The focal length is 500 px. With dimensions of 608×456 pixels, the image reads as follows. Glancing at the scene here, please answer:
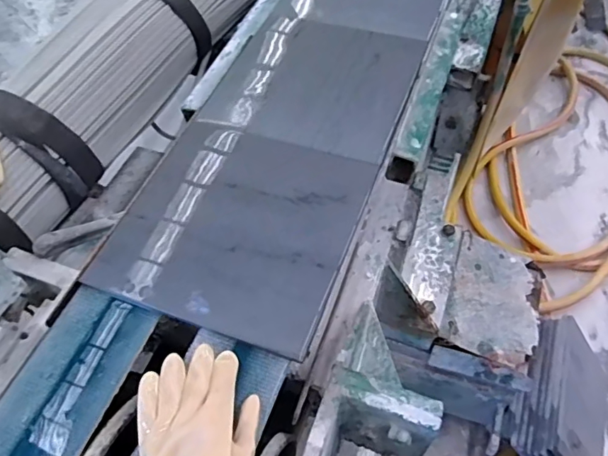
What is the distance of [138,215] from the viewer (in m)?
0.669

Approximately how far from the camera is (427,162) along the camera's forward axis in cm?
111.7

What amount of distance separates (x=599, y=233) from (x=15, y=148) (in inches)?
57.94

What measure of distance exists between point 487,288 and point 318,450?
58.6 centimetres

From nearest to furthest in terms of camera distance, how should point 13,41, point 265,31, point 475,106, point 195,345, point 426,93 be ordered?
1. point 195,345
2. point 426,93
3. point 265,31
4. point 475,106
5. point 13,41

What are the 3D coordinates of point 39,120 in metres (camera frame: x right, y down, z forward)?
(-0.450, -0.184, 0.855)

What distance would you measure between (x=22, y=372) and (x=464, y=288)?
0.764 meters

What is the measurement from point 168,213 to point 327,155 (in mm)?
235

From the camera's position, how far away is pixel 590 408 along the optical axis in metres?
1.106

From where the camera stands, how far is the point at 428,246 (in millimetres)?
1012

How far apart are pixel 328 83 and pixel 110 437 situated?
1.903 ft

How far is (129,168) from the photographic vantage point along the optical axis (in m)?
1.186

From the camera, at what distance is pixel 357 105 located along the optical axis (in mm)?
771

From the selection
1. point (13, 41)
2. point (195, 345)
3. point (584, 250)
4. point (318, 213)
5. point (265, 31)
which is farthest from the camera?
point (13, 41)

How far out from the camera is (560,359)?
103.4 cm

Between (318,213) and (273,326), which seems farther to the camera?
(318,213)

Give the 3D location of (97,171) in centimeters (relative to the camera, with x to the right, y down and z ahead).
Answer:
(-38.6, -10.7, 94.0)

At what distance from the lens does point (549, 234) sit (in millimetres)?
1453

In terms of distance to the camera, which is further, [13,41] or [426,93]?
[13,41]

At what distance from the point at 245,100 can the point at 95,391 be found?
0.457 meters

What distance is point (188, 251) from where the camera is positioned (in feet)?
2.092

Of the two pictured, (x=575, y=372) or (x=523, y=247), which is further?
(x=523, y=247)

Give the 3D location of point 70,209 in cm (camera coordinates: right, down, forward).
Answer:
(-43.1, -3.3, 92.7)
